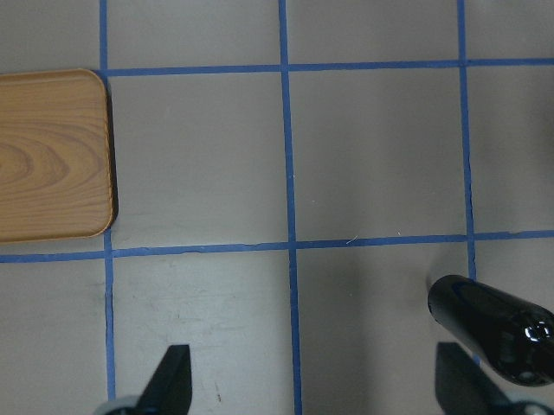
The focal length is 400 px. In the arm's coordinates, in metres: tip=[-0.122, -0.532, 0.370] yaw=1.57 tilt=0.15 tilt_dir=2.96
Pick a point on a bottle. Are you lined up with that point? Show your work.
Bottle: at (503, 328)
Going straight down, the gripper lands at: (281, 263)
Gap right in the picture: about 0.189 m
Gap up in the picture: about -0.043 m
Picture right, in the arm's axes = (cos(yaw), sin(yaw)) = (cos(1.57), sin(1.57)) = (0.001, 1.000)
Picture up, in the arm's axes = (-sin(yaw), cos(yaw)) = (-1.000, 0.001)
Move = gap right * picture right + gap up * picture up = 0.189 * (0.001, 1.000) + (-0.043) * (-1.000, 0.001) = (0.043, 0.189) m
Goal = tip + move = (-0.122, -0.532) + (0.043, 0.189) = (-0.079, -0.343) m
Length of the move = sqrt(0.043^2 + 0.189^2) = 0.194 m
Lined up (within 0.02 m)? 0.194 >= 0.02, so no
